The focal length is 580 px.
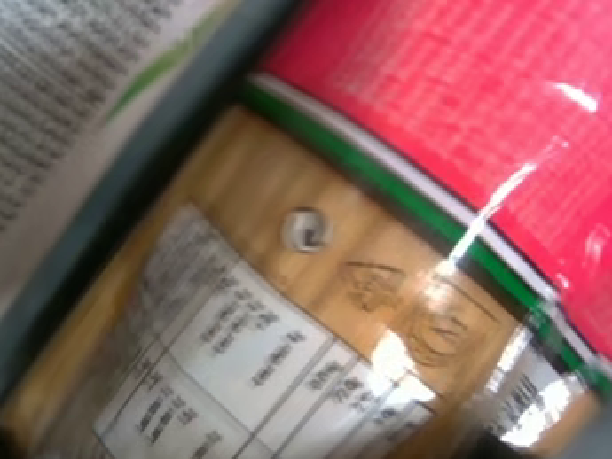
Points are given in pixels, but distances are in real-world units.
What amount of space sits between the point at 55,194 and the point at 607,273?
82mm

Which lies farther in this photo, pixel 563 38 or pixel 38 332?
pixel 38 332

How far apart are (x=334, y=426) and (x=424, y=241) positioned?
0.081ft

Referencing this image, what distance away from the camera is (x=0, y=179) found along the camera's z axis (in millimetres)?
88

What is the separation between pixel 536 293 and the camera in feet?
0.241

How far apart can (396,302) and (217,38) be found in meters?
0.055

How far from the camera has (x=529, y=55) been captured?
0.073m

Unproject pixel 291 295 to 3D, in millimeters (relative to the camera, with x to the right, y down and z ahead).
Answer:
(-2, 8, 71)

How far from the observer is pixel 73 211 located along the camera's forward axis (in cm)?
9.5

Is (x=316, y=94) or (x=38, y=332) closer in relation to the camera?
(x=316, y=94)

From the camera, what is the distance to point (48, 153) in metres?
0.091

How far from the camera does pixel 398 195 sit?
0.228 ft

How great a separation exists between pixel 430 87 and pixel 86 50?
2.13 inches

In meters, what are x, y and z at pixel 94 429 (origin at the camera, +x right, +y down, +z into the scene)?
(-0.029, 0.027, 0.074)

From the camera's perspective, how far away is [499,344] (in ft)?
0.238

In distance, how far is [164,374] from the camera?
0.072 meters

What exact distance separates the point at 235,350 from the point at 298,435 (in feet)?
0.042

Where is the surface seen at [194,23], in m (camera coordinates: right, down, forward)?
(-0.019, -0.034, 0.094)

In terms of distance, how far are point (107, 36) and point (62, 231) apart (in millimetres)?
33

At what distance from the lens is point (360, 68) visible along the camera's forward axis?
0.073 m
